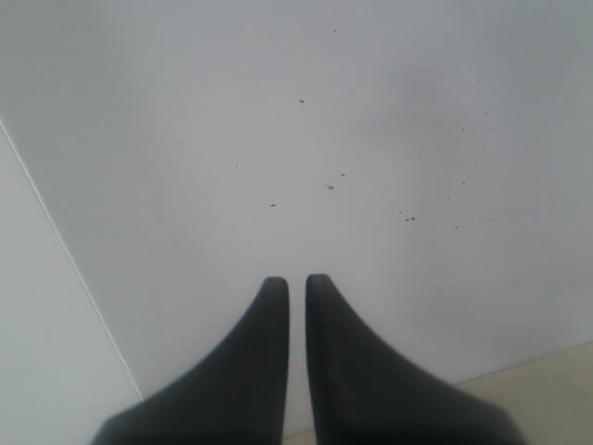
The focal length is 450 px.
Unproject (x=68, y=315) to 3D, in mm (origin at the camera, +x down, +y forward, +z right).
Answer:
(163, 660, -325)

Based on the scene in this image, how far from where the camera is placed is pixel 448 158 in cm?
65.6

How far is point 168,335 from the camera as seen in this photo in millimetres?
705

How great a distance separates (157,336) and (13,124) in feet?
1.175

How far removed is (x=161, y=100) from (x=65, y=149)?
5.53 inches

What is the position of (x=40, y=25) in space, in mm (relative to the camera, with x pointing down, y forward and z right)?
(-207, 540, -298)

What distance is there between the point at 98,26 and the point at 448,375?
749 millimetres

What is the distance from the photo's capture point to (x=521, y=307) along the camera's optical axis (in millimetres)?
754

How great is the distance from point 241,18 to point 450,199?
38.9cm

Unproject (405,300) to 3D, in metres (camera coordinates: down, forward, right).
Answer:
(0.159, 0.739, 0.179)

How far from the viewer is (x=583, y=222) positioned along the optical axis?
718 millimetres

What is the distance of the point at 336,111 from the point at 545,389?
1.852ft

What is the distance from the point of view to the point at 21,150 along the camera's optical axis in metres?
0.587

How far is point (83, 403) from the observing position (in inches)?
27.54

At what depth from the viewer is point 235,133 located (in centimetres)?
60.9

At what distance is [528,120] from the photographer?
25.48 inches

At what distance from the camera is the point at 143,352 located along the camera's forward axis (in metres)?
0.710

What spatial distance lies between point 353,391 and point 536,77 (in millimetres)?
676
